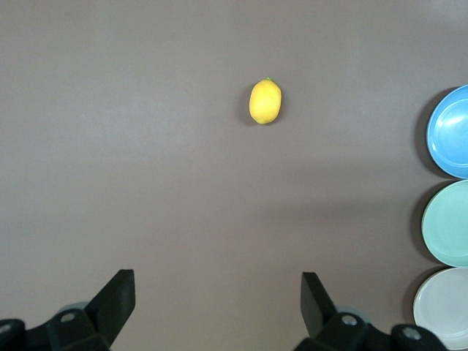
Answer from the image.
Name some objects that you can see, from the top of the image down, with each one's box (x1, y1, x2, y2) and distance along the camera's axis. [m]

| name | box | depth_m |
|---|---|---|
| yellow lemon | [249, 78, 282, 124] | 0.544 |
| blue bowl | [427, 85, 468, 179] | 0.599 |
| mint green bowl | [422, 180, 468, 267] | 0.628 |
| white bowl | [413, 268, 468, 350] | 0.647 |

